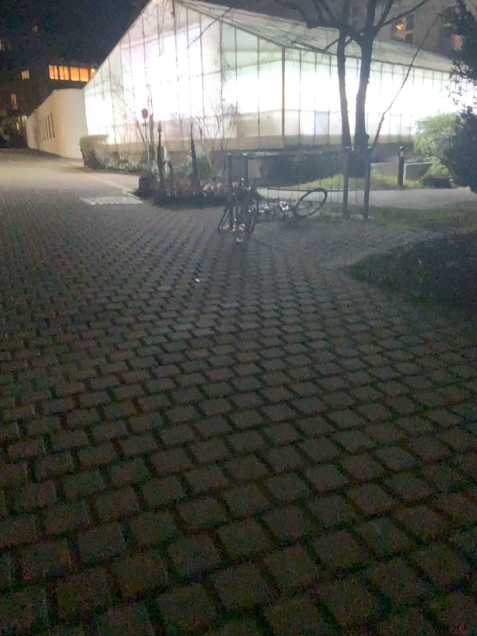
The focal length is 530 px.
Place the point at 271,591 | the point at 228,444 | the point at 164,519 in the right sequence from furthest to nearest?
the point at 228,444 → the point at 164,519 → the point at 271,591

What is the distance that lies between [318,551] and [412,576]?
0.33m

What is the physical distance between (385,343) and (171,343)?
63.2 inches

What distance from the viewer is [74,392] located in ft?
10.4

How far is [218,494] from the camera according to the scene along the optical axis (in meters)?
2.24

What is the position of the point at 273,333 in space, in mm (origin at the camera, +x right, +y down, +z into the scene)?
(281, 172, 4152)

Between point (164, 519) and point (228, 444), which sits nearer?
point (164, 519)

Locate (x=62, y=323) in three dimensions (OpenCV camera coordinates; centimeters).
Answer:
(-146, 10, 441)

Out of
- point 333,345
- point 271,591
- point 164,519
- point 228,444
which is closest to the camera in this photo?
point 271,591

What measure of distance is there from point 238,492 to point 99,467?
0.66 meters

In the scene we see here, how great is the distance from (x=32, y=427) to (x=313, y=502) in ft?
4.96

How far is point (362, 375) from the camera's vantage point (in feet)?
11.2

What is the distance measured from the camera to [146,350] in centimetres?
381

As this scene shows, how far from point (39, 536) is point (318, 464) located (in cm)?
122

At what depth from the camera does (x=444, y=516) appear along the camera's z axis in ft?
7.00

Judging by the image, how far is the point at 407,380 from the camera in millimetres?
3367

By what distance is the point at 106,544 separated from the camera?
1.96m

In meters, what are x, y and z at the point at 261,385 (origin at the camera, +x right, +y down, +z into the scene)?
(0.14, 0.46, 3.25)

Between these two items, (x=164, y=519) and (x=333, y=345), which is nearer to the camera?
(x=164, y=519)

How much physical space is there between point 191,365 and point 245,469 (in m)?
1.23

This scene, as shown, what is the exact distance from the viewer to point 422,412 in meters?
2.95

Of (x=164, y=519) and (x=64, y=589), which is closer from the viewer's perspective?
(x=64, y=589)

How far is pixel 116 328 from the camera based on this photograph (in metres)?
4.27
